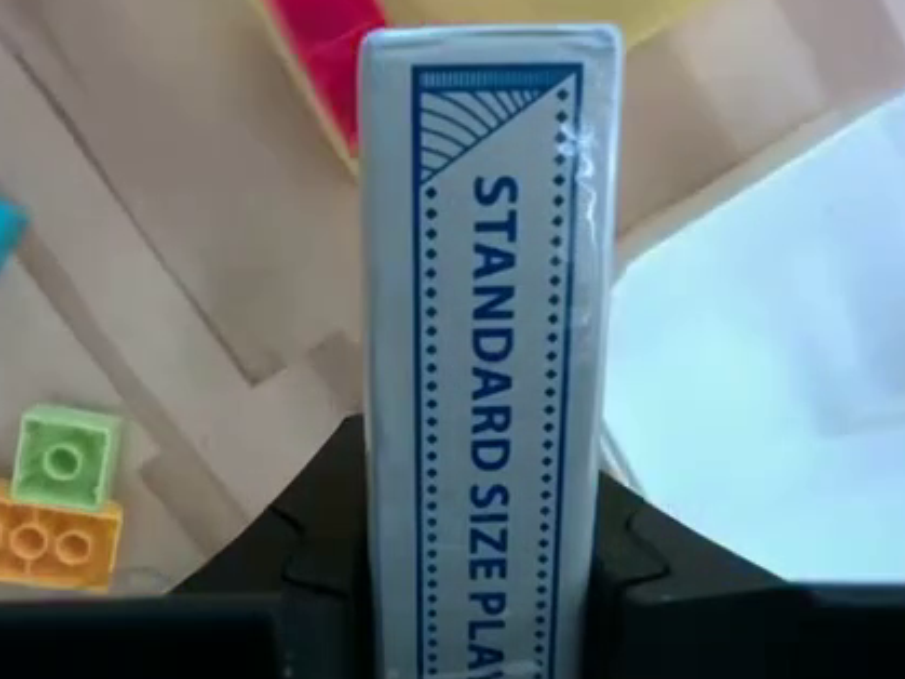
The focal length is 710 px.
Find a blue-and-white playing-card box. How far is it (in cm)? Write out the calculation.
Location: (474, 275)
Edge pixels: (368, 376), (603, 376)
Apparent span = 603 − 368 = 235 px
True span ≈ 1.9 cm
Distance from the camera = focal length × true span / apparent span = 710 × 1.9 / 235 = 5.7 cm
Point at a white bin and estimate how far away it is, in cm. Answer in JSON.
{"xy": [836, 362], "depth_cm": 30.4}
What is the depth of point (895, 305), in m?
0.30
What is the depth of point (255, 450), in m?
0.29
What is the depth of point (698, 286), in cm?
29.4
